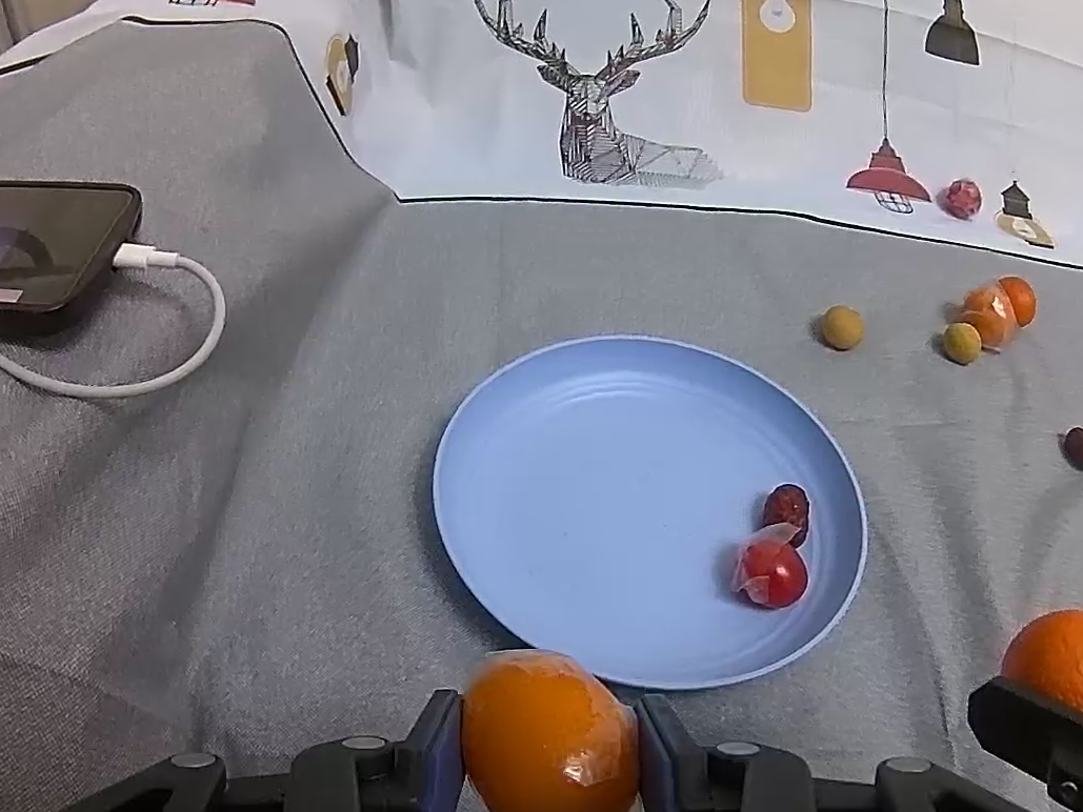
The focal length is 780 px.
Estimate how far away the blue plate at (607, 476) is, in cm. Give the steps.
Real size ~ 19.9 cm
Edges: (450, 421), (851, 602)
Size in pixels = sqrt((851 - 450)**2 + (602 - 421)**2) = 440 px
Depth = focal length * real size / size in pixels = 780 * 19.9 / 440 = 35.3 cm
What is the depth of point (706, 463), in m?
0.384
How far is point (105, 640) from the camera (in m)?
0.204
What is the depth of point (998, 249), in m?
0.551
